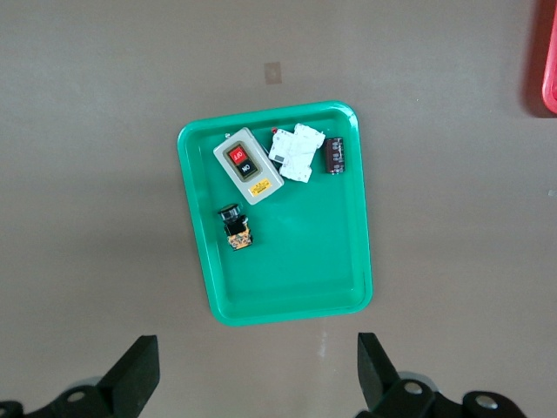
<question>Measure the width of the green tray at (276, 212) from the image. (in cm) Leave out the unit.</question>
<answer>26.6</answer>
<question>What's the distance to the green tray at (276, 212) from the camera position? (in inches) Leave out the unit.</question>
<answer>21.1</answer>
